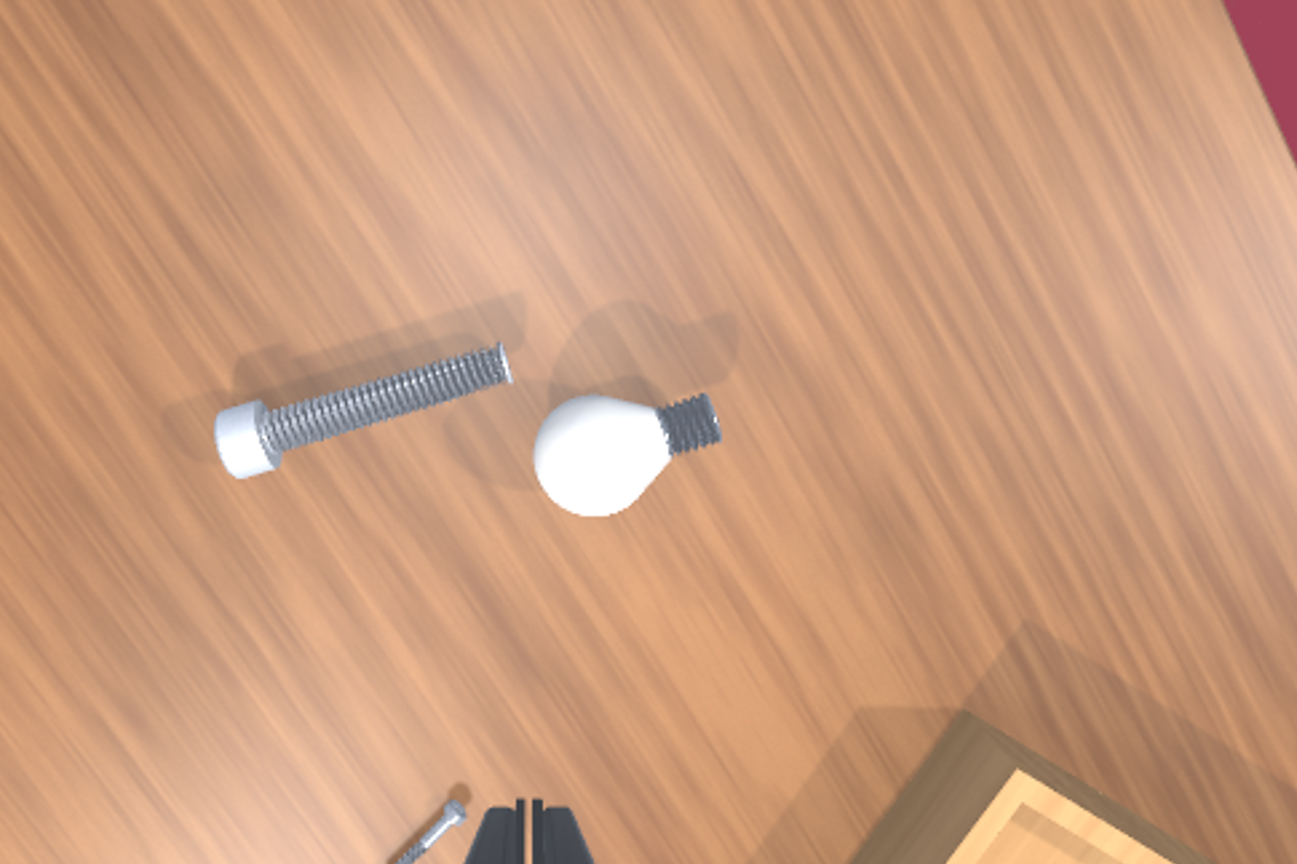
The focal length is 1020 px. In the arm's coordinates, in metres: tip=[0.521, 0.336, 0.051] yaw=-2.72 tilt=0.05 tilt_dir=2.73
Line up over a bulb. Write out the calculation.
Bulb: at (616, 448)
Going straight down, the gripper lands at: (512, 522)
Gap right in the image ≈ 0.021 m
Gap up in the image ≈ 0.025 m
Image right, in the arm's axes = (cos(yaw), sin(yaw)) = (cos(-2.72), sin(-2.72)) = (-0.912, -0.409)
Image up, in the arm's axes = (-sin(yaw), cos(yaw)) = (0.409, -0.912)
Move = gap right × image right + gap up × image up = 0.021 × (-0.912, -0.409) + 0.025 × (0.409, -0.912) = (-0.009, -0.031) m
New position = tip + move = (0.521, 0.336) + (-0.009, -0.031) = (0.512, 0.305) m
Length of the move = √((-0.009)² + (-0.031)²) = 0.032 m
Lined up before the move (within 0.02 m)? 0.032 ≥ 0.02, so no
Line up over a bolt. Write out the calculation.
Bolt: at (348, 407)
Going straight down, the gripper lands at: (512, 522)
Gap right in the image ≈ -0.036 m
Gap up in the image ≈ 0.030 m
Image right, in the arm's axes = (cos(yaw), sin(yaw)) = (cos(-2.72), sin(-2.72)) = (-0.912, -0.409)
Image up, in the arm's axes = (-sin(yaw), cos(yaw)) = (0.409, -0.912)
Move = gap right × image right + gap up × image up = -0.036 × (-0.912, -0.409) + 0.030 × (0.409, -0.912) = (0.045, -0.013) m
New position = tip + move = (0.521, 0.336) + (0.045, -0.013) = (0.566, 0.323) m
Length of the move = √(0.045² + (-0.013)²) = 0.047 m
Lined up before the move (within 0.02 m)? 0.047 ≥ 0.02, so no
